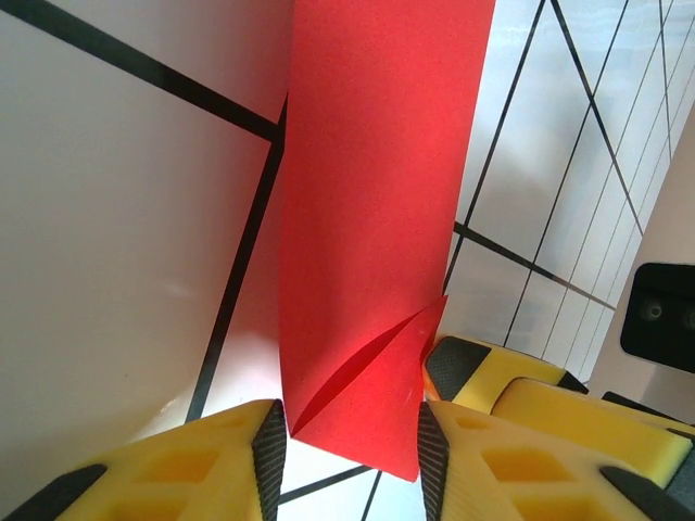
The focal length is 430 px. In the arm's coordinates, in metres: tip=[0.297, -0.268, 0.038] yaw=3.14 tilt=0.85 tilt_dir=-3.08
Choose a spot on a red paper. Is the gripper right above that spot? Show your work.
Red paper: at (384, 76)
Going straight down, the gripper lands at: (274, 369)
Offset right in the image: about 0.037 m
Offset up in the image: about 0.068 m
Image right, in the arm's axes = (cos(yaw), sin(yaw)) = (cos(3.14), sin(3.14)) = (-1.000, 0.002)
Image up, in the arm's axes = (-sin(yaw), cos(yaw)) = (-0.002, -1.000)
Move = offset right * image right + offset up * image up = 0.037 * (-1.000, 0.002) + 0.068 * (-0.002, -1.000) = (-0.037, -0.068) m
New position = tip + move = (0.297, -0.268) + (-0.037, -0.068) = (0.260, -0.336) m
Distance to move = sqrt((-0.037)^2 + (-0.068)^2) = 0.077 m
Lined up (within 0.02 m)? 0.077 >= 0.02, so no
